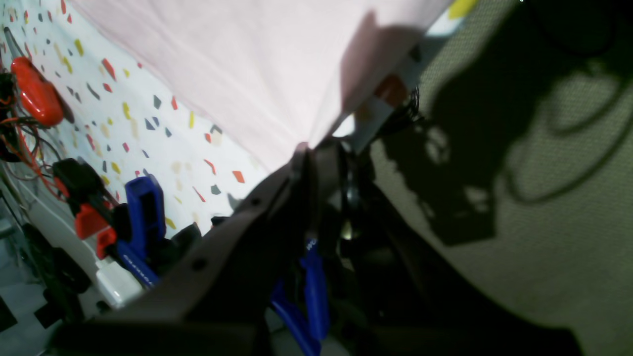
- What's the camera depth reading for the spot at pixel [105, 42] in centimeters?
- 18.5 cm
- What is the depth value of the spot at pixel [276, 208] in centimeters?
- 8.3 cm
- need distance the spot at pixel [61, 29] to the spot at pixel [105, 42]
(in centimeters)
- 6.9 cm
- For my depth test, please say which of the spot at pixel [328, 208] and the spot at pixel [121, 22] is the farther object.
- the spot at pixel [121, 22]
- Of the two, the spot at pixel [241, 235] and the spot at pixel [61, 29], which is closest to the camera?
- the spot at pixel [241, 235]
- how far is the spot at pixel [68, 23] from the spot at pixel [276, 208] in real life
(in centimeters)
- 25.0 cm
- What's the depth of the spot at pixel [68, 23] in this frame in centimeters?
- 20.1 cm
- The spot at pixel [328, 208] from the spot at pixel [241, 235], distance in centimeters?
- 2.9 cm
